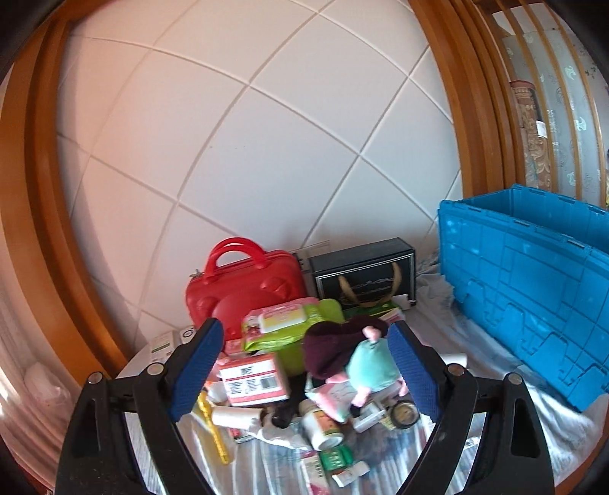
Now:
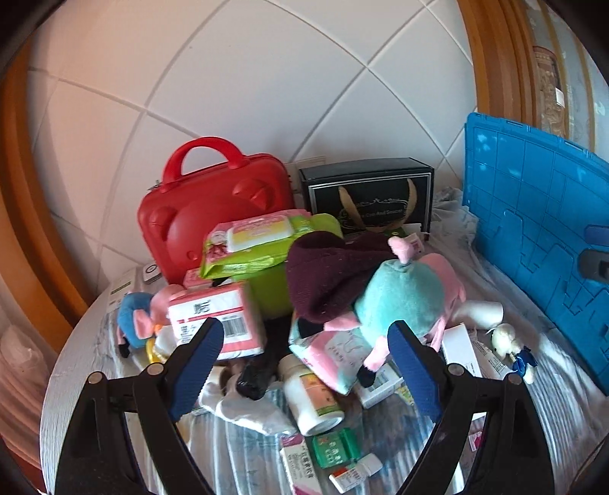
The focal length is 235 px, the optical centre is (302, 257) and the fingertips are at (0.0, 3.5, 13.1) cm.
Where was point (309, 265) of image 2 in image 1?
[316, 346]
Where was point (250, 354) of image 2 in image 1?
[280, 399]
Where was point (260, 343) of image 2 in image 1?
[286, 392]
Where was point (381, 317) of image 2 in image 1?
[360, 374]
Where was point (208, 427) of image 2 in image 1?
[248, 450]
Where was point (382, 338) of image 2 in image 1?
[362, 386]
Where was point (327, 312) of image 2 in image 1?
[328, 372]
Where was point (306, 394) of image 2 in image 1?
[317, 423]
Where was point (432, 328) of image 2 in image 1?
[395, 379]
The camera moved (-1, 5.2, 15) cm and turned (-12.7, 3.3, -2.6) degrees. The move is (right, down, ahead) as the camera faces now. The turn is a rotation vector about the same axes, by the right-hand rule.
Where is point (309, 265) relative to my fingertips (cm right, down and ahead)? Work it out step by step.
Match in image 1: (316, 346)
Lens distortion: too large to triangulate
Depth by eye ≈ 21.3 cm
Right of the camera = (x - centre x) * depth / focal length = (309 - 302) * 21.3 / 235 = 0.6 cm
Down from the camera = (y - centre y) * depth / focal length = (265 - 257) * 21.3 / 235 = 0.7 cm
Offset = (right, down, depth) - fingertips = (0.6, 0.7, 21.3) - (0.0, 3.5, 13.1) = (0.6, -2.8, 8.2) cm
Is that point where the fingertips would close? no
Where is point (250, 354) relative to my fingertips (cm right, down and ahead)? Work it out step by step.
Match in image 1: (280, 399)
Lens distortion: too large to triangulate
Depth by eye ≈ 25.8 cm
Right of the camera ≈ -6.2 cm
Down from the camera ≈ 11.6 cm
Offset = (right, down, depth) - fingertips = (-6.2, 11.6, 25.8) - (0.0, 3.5, 13.1) = (-6.2, 8.1, 12.7) cm
Is that point where the fingertips would close? no
